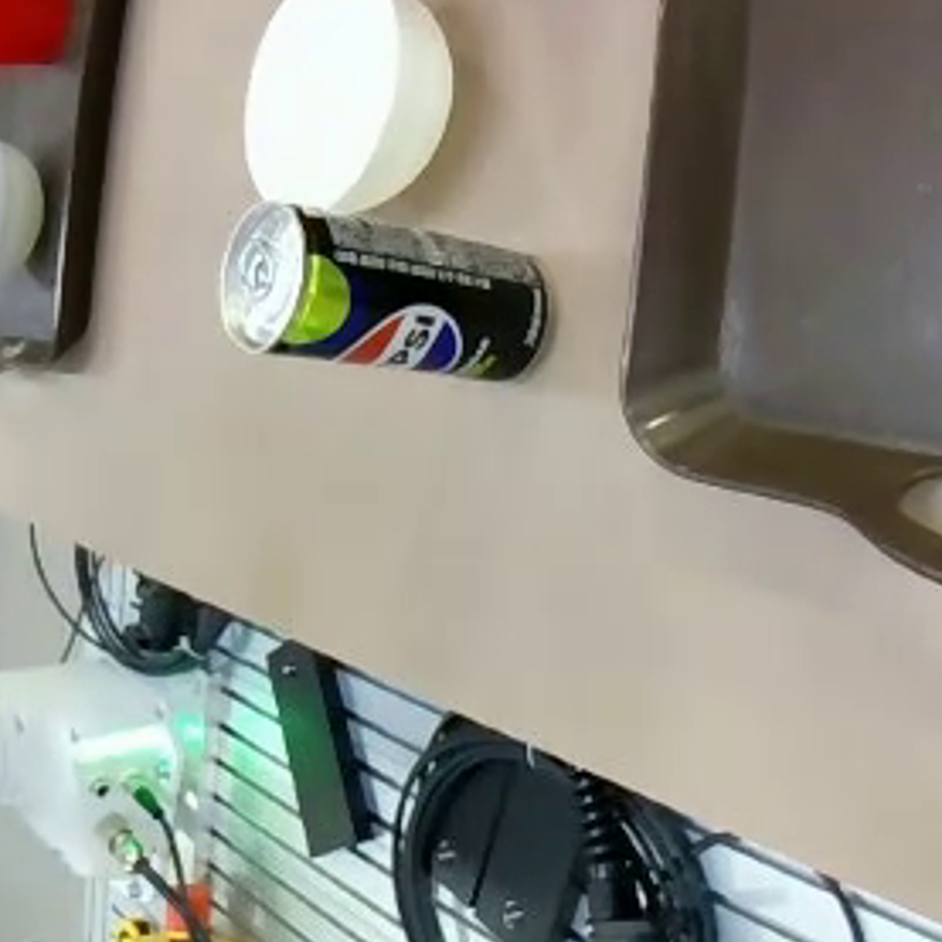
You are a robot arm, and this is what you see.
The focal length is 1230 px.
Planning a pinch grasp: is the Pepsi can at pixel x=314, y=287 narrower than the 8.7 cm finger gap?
Yep.
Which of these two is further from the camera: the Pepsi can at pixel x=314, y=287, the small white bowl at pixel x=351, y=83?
The small white bowl.
